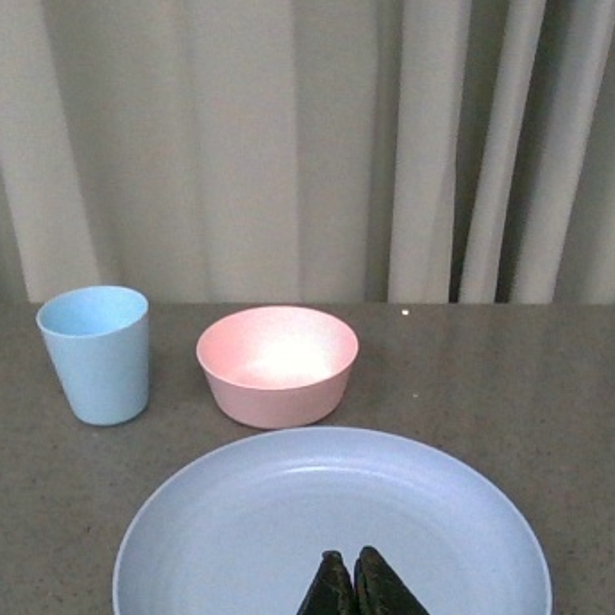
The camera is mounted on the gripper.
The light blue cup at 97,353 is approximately 6.8 cm in width.
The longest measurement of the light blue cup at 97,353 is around 10.5 cm.
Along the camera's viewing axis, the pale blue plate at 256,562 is 40.7 cm out.
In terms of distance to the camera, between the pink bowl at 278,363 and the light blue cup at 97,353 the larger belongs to the pink bowl.
